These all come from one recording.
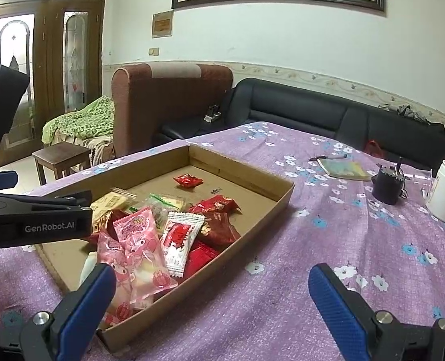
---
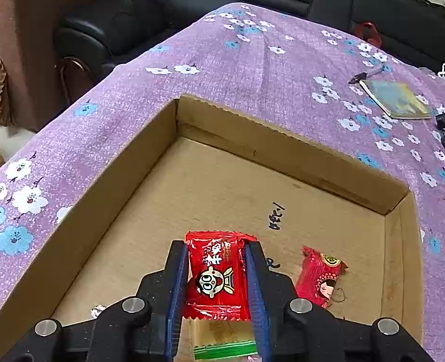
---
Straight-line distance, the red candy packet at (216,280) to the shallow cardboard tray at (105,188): ninety-three millimetres.
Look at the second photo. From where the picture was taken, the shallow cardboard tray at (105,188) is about one hundred sixty-three millimetres away.
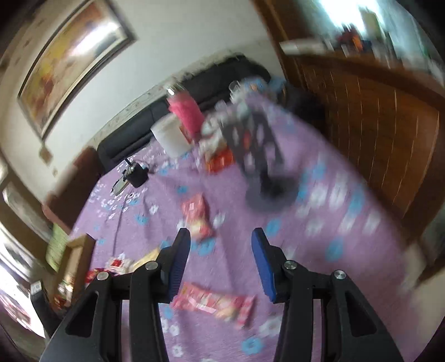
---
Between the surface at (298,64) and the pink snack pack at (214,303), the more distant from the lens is the surface at (298,64).
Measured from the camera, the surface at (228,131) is two hundred millimetres away.
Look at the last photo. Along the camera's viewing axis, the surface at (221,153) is three hundred fifty-six millimetres out.
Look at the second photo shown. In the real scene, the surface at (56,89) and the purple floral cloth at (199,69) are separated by one thousand one hundred thirty-five millimetres, point to point.
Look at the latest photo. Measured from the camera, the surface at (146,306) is fifty millimetres away.
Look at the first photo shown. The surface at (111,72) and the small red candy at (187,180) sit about three thousand two hundred eight millimetres from each other.
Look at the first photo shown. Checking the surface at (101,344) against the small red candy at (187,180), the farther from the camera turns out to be the small red candy at (187,180).
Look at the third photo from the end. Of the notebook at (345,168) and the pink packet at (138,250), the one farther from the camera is the notebook.
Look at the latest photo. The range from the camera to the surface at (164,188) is three hundred seventy-eight millimetres.
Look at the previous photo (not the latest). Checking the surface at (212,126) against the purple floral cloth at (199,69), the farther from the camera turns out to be the purple floral cloth at (199,69).
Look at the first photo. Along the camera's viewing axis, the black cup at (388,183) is three hundred eighty-three millimetres out.
